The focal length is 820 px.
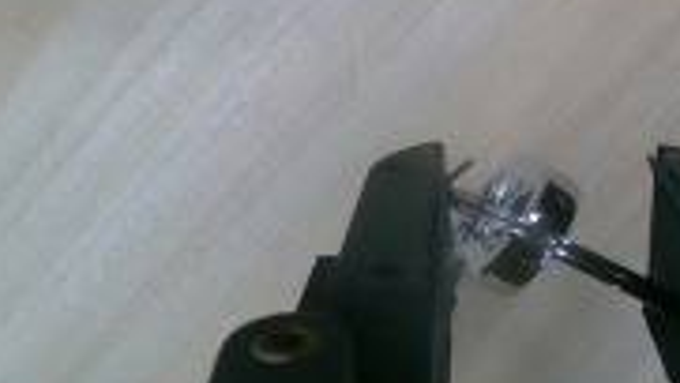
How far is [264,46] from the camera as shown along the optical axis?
0.156 m

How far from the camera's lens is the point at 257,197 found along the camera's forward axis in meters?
0.156

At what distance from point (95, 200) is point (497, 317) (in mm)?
77

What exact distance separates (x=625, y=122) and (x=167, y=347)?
3.81 inches

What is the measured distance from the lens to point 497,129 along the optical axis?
0.509ft

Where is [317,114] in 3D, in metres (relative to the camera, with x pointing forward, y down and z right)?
(0.156, -0.015, -0.004)

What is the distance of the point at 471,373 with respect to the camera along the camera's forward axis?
156 mm

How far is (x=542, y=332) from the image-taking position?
15.6cm

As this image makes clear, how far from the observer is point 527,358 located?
0.156m

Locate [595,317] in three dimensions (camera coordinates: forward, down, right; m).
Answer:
(0.156, 0.025, 0.050)

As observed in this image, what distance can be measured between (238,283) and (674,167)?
87mm

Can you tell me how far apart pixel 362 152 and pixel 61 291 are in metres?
0.059

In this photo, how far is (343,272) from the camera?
7.8 cm

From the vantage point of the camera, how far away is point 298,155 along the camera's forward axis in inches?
6.14

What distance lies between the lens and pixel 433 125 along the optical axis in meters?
0.155

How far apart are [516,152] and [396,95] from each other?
0.026 metres

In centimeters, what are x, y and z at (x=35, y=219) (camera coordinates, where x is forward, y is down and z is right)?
(15.7, 0.5, -5.3)
